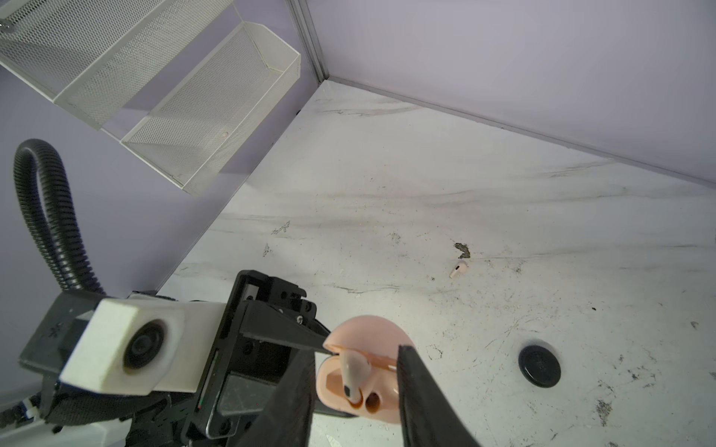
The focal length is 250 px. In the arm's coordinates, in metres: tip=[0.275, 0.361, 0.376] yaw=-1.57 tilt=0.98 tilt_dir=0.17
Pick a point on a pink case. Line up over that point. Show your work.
Pink case: at (372, 410)
Where the gripper would land: (409, 364)
Offset right in the image ~ 0.001 m
Offset up in the image ~ -0.018 m
Image right, in the arm's axes = (cos(yaw), sin(yaw)) = (cos(-1.57), sin(-1.57)) = (0.001, -1.000)
Image up, in the arm's axes = (-sin(yaw), cos(yaw)) = (1.000, 0.001)
Move = offset right * image right + offset up * image up = 0.001 * (0.001, -1.000) + (-0.018) * (1.000, 0.001) = (-0.018, -0.001) m
New position = tip + move = (0.275, 0.361) + (-0.018, -0.001) = (0.257, 0.360) m
Distance to move = sqrt((-0.018)**2 + (-0.001)**2) = 0.018 m
Lined up before the move (within 0.02 m)? 0.018 < 0.02, so yes
